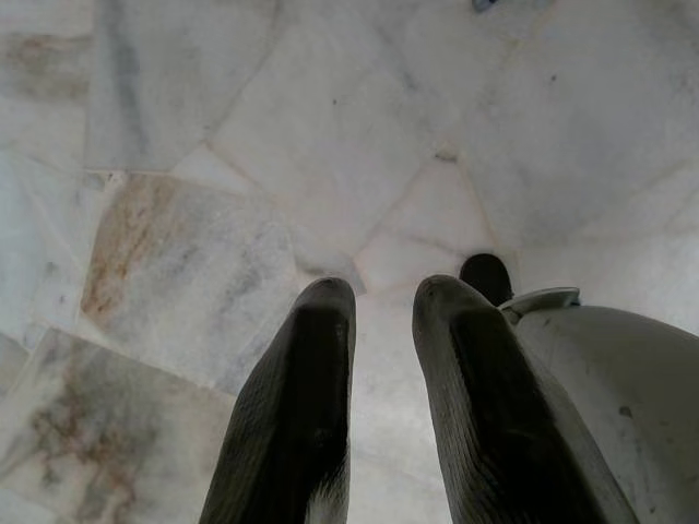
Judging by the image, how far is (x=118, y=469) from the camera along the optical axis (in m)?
0.78

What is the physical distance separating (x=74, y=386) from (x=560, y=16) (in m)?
1.01

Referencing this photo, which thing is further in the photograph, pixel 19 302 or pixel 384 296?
pixel 19 302

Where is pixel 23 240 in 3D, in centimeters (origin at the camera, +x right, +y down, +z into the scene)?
(-62.5, -3.7, 83.4)

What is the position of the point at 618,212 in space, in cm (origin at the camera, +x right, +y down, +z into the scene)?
(37.4, -6.8, 62.4)

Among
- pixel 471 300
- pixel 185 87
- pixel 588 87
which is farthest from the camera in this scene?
pixel 185 87

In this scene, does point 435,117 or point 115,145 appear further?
point 115,145

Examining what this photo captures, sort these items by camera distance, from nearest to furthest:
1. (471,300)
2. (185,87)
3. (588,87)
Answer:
1. (471,300)
2. (588,87)
3. (185,87)

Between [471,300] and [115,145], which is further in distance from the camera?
[115,145]

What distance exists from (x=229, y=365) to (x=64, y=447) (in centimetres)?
36.4

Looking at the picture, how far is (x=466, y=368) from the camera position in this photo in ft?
0.22

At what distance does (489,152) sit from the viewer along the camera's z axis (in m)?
0.66

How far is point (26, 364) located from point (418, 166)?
0.80 m

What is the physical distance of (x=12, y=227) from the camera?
840mm

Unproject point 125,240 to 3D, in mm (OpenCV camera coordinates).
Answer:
(-406, -35, 785)

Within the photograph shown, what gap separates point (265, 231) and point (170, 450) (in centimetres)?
41.5

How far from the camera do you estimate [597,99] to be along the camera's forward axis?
630 mm

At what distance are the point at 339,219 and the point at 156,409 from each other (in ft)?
1.51

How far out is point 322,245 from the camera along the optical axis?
0.71 meters

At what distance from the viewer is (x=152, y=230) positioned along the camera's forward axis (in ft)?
2.54

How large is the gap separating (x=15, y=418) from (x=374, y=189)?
0.79 m

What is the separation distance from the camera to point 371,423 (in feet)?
2.26

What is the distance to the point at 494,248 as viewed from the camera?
2.152 feet
